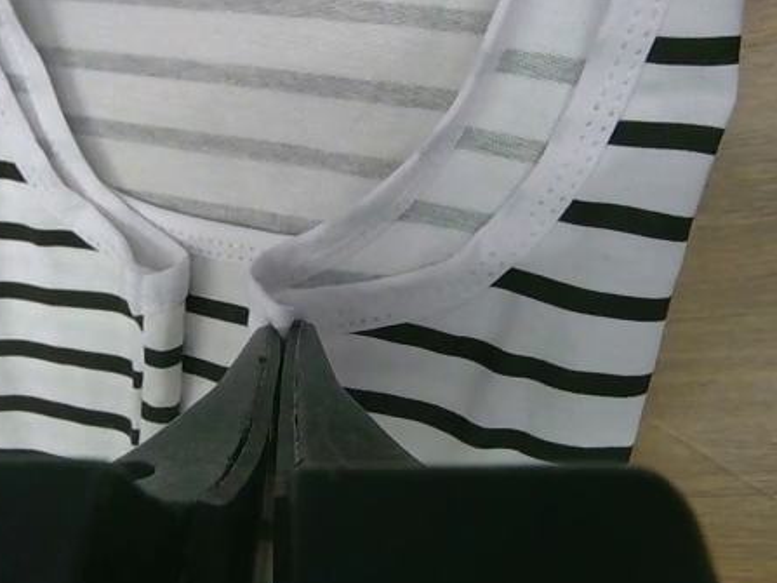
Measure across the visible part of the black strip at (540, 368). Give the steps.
True size ≈ 6.8 cm
Endpoints: (366, 331), (645, 391)
Size in pixels = √((645 − 366)² + (391 − 331)²) = 285 px
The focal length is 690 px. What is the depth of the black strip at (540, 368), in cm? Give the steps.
Depth = focal length × true size ÷ size in pixels = 690 × 6.8 ÷ 285 = 16.5 cm
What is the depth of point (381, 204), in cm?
17.2
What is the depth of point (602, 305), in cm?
16.0
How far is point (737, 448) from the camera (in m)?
0.157
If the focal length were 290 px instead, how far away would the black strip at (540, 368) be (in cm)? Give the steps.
Depth = focal length × true size ÷ size in pixels = 290 × 6.8 ÷ 285 = 6.9 cm
